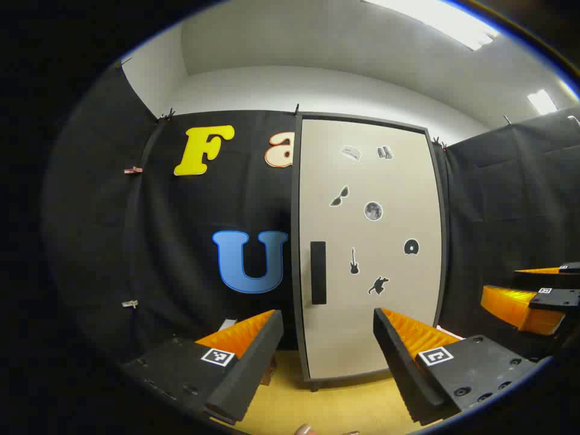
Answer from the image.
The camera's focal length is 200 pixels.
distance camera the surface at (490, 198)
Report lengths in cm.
67.2 cm
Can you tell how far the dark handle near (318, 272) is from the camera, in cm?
35.5 cm
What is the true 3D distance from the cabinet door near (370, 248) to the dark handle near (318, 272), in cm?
12.9 cm
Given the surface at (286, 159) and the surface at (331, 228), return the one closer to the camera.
the surface at (331, 228)
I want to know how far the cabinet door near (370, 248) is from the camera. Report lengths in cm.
37.9 cm
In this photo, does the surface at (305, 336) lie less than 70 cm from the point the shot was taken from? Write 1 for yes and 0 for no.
1
